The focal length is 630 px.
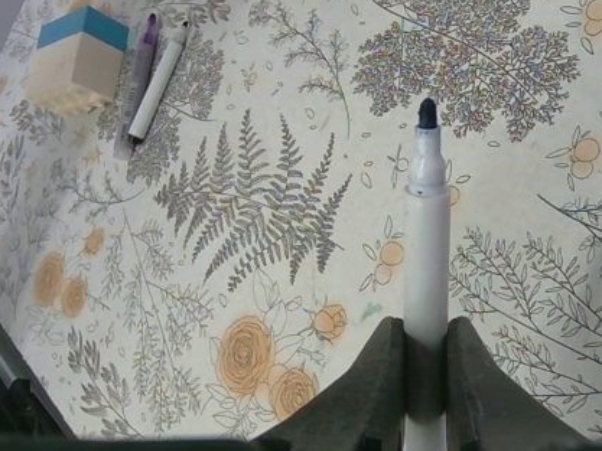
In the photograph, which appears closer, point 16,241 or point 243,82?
point 243,82

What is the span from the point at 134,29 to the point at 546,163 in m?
0.35

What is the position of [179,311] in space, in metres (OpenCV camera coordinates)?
(-0.065, 0.049, 0.368)

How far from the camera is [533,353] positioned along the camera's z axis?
21.8cm

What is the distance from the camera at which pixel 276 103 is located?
0.36m

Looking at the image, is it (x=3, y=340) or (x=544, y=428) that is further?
(x=3, y=340)

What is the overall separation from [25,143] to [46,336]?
7.14 inches

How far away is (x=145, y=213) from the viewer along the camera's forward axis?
416mm

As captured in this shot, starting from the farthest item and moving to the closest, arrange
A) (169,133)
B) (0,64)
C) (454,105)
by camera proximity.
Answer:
(0,64)
(169,133)
(454,105)

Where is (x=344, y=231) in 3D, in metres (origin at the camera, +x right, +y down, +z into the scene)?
(0.021, 0.003, 0.297)

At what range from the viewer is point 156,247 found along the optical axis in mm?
399

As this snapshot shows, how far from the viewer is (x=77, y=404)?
16.34 inches

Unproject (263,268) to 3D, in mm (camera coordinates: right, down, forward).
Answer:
(-17, 22, 330)

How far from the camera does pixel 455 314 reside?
0.804 feet

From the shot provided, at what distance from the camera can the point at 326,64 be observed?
1.102 feet

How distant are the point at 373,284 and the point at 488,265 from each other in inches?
2.25

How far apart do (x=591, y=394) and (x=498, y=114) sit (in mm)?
120

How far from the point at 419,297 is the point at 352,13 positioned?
246 mm

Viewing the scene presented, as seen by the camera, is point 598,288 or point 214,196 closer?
point 598,288

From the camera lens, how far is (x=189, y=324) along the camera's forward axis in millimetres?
359

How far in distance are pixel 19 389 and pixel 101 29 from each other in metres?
0.25

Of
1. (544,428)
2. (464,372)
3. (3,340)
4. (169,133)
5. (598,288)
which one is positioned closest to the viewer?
(544,428)

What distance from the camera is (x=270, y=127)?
355mm
